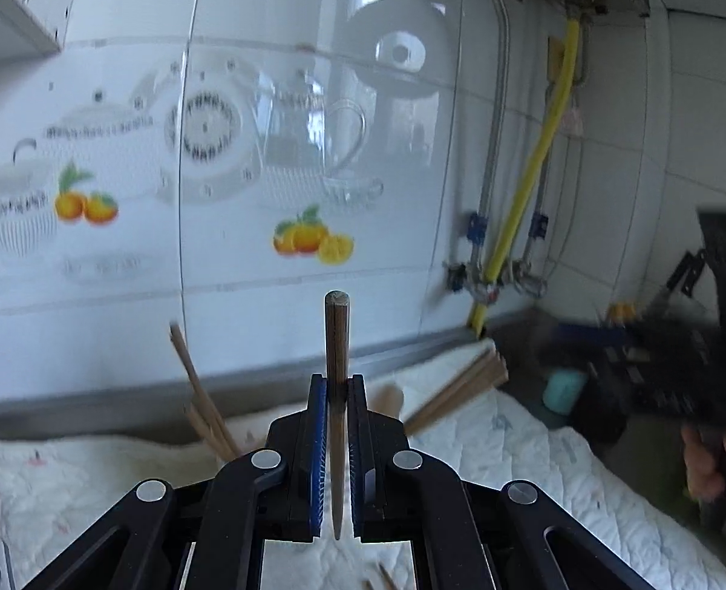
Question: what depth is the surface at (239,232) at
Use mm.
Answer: 358

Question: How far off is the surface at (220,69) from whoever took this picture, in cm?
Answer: 28.2

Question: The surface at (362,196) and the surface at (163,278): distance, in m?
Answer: 0.235

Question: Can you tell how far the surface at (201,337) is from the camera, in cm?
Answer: 37.8

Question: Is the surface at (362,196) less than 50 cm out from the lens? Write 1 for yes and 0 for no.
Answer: 1

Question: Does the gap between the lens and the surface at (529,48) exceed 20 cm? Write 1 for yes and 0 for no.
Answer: 1

